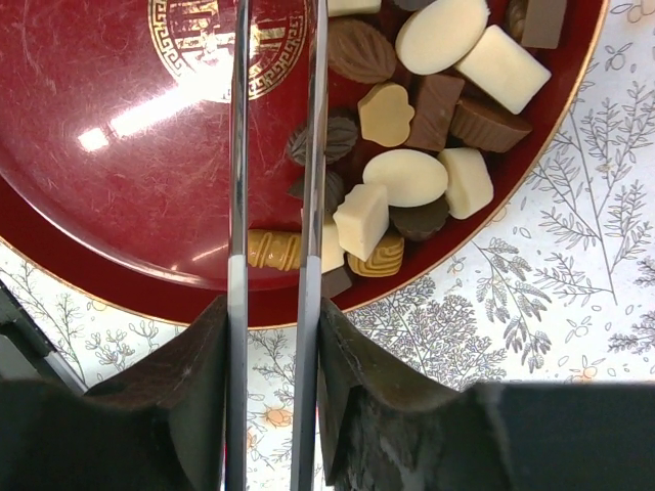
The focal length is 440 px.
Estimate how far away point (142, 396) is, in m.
0.068
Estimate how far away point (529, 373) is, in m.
0.290
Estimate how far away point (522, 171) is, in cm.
20.2
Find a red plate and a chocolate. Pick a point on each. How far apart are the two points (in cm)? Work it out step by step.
Red plate: pixel (56, 96), depth: about 21.0 cm
Chocolate: pixel (490, 130), depth: about 19.3 cm
Gap across the image: about 20.0 cm
Depth gap = 21.0 - 19.3 = 1.7 cm
Distance = sqrt(gap across the image^2 + depth gap^2) = sqrt(20.0^2 + 1.7^2) = 20.1 cm
